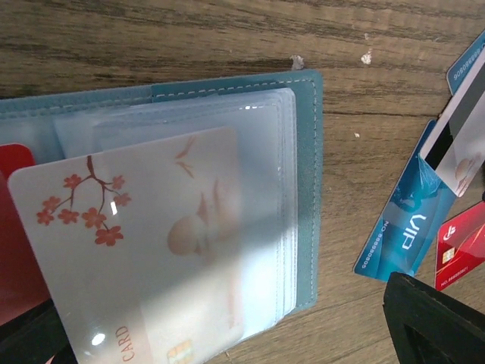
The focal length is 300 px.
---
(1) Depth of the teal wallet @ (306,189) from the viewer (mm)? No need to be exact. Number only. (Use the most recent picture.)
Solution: 119
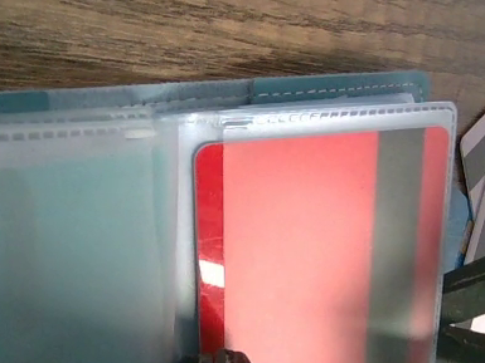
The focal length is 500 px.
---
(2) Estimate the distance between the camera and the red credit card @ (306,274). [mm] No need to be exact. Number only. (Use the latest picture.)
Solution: 94
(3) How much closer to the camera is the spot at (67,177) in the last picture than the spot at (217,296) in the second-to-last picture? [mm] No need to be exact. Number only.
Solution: 28
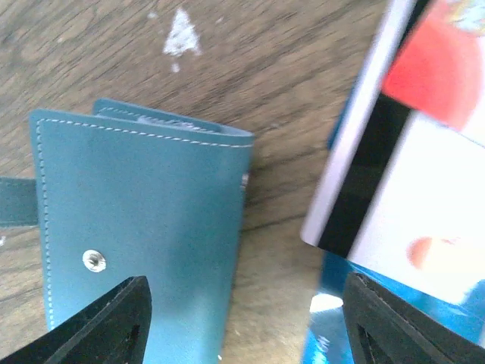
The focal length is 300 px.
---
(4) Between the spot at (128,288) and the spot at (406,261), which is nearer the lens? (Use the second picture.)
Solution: spot at (128,288)
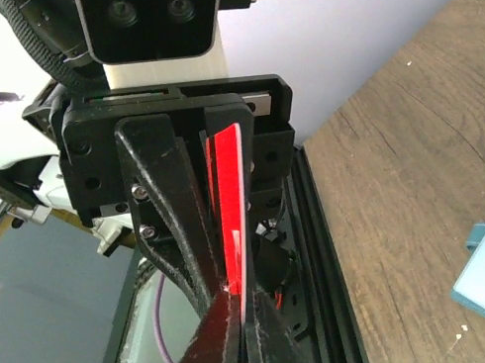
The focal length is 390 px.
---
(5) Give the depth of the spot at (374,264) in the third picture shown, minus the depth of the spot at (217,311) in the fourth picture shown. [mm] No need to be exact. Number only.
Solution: 21
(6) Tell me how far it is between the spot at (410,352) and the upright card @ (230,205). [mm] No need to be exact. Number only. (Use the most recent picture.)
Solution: 299
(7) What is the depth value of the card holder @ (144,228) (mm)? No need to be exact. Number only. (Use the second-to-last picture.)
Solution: 99
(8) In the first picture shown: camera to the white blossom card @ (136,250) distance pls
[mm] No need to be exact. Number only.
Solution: 78
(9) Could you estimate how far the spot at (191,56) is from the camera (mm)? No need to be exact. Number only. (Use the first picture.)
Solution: 89
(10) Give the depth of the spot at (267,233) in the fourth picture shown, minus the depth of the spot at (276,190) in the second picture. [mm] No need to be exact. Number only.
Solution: 504
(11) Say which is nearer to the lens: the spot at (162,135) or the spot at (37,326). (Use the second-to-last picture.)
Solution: spot at (162,135)
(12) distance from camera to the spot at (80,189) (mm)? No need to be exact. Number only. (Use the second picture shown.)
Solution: 73
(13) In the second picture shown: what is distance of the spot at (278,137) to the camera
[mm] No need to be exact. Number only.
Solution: 86
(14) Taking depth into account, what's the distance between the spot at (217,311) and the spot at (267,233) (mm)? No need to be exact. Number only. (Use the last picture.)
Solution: 517
